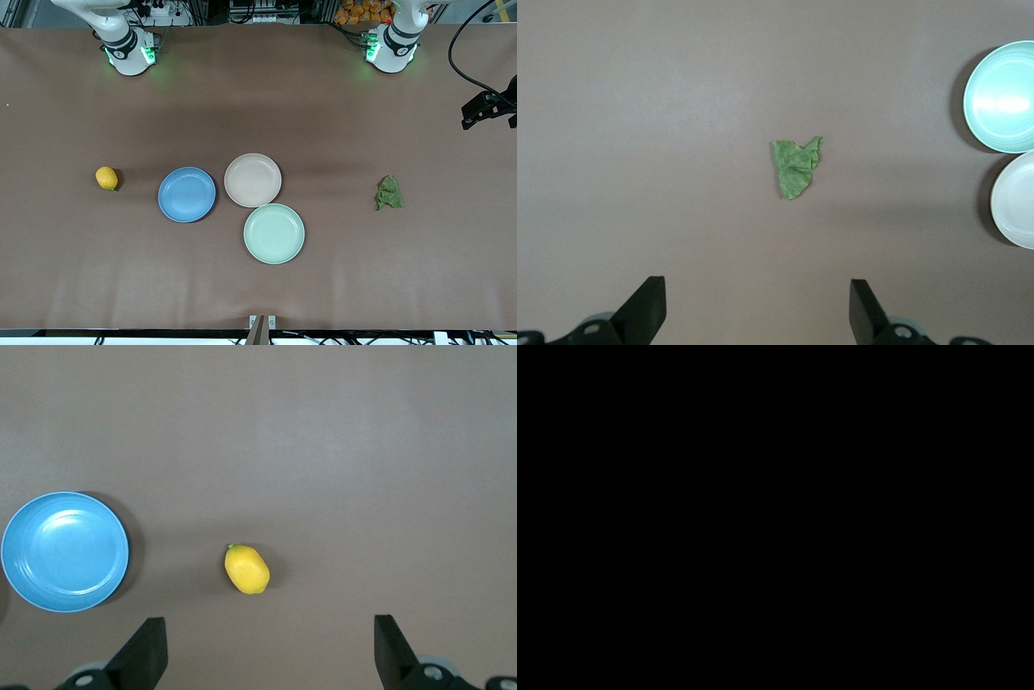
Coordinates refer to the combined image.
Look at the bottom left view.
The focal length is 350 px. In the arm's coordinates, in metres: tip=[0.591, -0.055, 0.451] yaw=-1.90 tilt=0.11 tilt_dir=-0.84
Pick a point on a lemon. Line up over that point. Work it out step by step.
Lemon: at (247, 569)
Where the gripper would land: (272, 520)
Error right in the image: about -0.040 m
Error up in the image: about -0.071 m
Image right, in the arm's axes = (cos(yaw), sin(yaw)) = (cos(-1.90), sin(-1.90)) = (-0.323, -0.946)
Image up, in the arm's axes = (-sin(yaw), cos(yaw)) = (0.946, -0.323)
Move = error right * image right + error up * image up = -0.040 * (-0.323, -0.946) + (-0.071) * (0.946, -0.323) = (-0.054, 0.061) m
Target = tip + move = (0.591, -0.055) + (-0.054, 0.061) = (0.537, 0.006) m
Distance to move = sqrt((-0.054)^2 + 0.061^2) = 0.081 m
Already lined up (within 0.02 m)? 0.081 >= 0.02, so no
